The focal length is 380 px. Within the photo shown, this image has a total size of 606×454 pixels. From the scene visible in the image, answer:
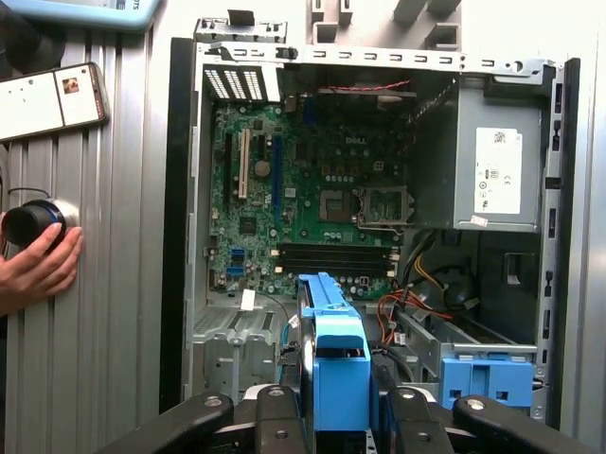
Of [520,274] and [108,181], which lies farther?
[108,181]

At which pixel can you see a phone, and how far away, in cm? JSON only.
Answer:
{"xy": [52, 99], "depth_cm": 47.8}

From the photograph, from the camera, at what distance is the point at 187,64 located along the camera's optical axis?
0.319m

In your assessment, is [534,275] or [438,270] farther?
[438,270]

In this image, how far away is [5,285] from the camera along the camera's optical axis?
1.430 ft

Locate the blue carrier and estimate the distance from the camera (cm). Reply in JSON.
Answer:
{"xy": [339, 363], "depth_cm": 12.9}

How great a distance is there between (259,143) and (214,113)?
0.069 meters

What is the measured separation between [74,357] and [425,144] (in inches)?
20.48

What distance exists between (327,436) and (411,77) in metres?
0.308

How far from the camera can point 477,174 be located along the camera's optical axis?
0.340 m

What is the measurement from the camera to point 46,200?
47.3 centimetres

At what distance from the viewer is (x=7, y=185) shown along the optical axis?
50.1 centimetres

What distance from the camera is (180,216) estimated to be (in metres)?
0.321

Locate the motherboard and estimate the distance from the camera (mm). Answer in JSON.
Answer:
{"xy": [312, 204], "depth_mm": 478}

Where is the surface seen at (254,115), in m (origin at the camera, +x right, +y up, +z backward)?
(-0.062, 0.148, -0.475)

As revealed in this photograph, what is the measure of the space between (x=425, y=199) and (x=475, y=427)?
0.345m

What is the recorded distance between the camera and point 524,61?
0.326 metres

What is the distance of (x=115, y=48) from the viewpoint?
48.8 centimetres

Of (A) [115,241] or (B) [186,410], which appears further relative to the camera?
(A) [115,241]

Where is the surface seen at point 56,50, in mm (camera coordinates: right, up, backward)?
(-322, 237, -484)
